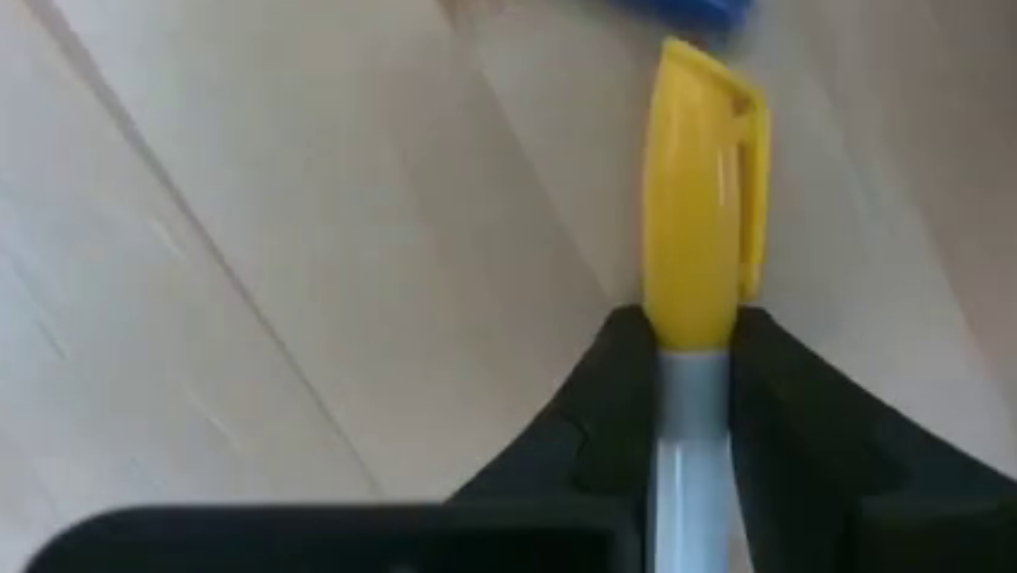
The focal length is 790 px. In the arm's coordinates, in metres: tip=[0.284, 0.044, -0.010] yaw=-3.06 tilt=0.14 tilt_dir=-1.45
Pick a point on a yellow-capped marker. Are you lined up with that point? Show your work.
Yellow-capped marker: at (711, 122)
Going straight down, the gripper lands at: (686, 317)
Error right in the picture ≈ 0.000 m
Error up in the picture ≈ 0.030 m
Picture right, in the arm's axes = (cos(yaw), sin(yaw)) = (cos(-3.06), sin(-3.06)) = (-0.997, -0.082)
Picture up, in the arm's axes = (-sin(yaw), cos(yaw)) = (0.082, -0.997)
Move = error right · picture right + error up · picture up = 0.000 · (-0.997, -0.082) + 0.030 · (0.082, -0.997) = (0.002, -0.030) m
Target = tip + move = (0.284, 0.044) + (0.002, -0.030) = (0.286, 0.014) m
Length of the move = √(0.002² + (-0.030)²) = 0.030 m
Lined up (within 0.02 m)? 0.030 ≥ 0.02, so no
